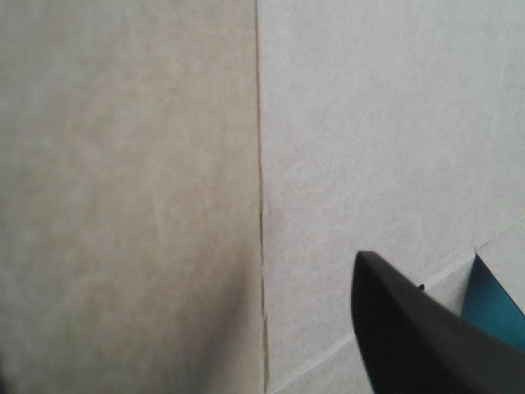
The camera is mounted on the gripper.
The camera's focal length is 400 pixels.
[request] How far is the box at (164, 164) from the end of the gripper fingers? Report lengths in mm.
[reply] about 47 millimeters
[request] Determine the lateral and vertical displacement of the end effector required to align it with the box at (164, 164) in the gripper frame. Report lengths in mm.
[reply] left by 31 millimeters and up by 31 millimeters
